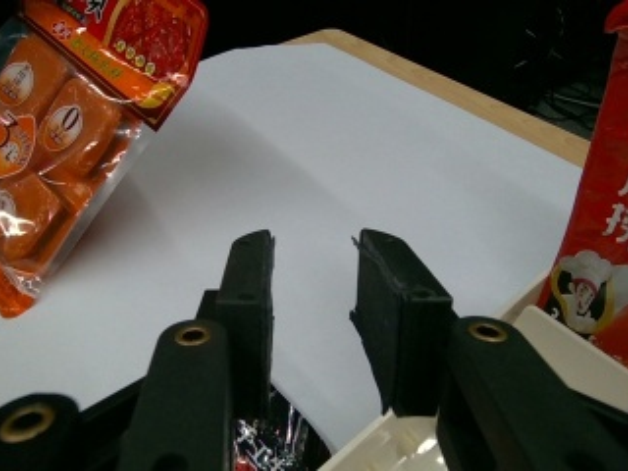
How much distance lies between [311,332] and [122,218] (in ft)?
0.64

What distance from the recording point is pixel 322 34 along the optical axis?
66.8cm

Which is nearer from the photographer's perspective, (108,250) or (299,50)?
(108,250)

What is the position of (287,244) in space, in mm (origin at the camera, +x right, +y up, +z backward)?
(-21, -7, -332)

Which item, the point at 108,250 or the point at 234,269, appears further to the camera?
the point at 108,250

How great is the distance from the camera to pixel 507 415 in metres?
0.05

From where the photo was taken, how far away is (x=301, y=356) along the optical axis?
0.27 metres

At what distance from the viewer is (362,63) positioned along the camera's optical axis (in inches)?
21.63

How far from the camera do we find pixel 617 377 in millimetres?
198

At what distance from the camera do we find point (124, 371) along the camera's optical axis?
0.26 metres

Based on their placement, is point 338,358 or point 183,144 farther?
point 183,144

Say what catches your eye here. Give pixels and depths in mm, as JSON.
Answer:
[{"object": "white sheet", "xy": [336, 148], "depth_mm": 420}, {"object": "orange packet", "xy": [34, 148], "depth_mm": 302}, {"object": "tray", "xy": [375, 444], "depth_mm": 189}]

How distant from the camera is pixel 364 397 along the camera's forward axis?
24.6 cm

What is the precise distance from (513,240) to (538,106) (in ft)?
5.40

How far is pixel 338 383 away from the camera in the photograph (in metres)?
0.25

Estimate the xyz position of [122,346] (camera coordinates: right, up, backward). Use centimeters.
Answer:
(-12.5, -7.3, -26.9)

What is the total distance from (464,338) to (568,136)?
467 millimetres
